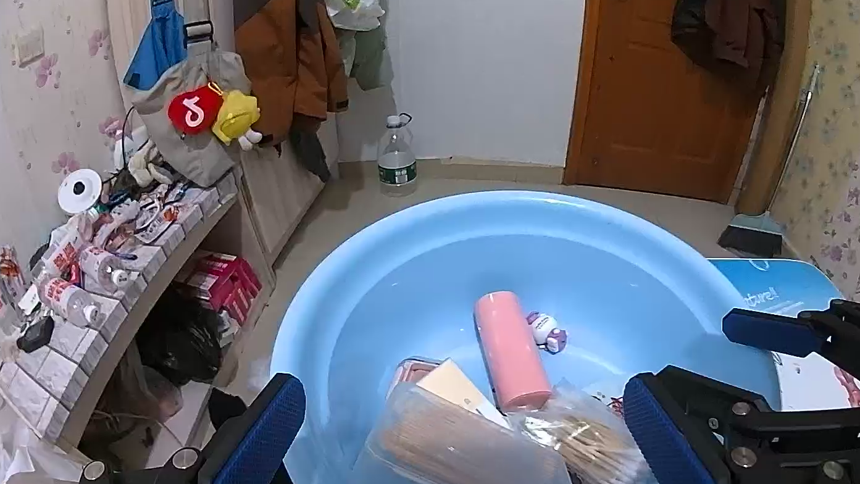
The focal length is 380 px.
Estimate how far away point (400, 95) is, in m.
1.410
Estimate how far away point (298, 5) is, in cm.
64.4
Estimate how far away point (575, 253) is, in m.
0.269
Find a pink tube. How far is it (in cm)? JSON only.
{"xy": [521, 386], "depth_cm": 22.0}
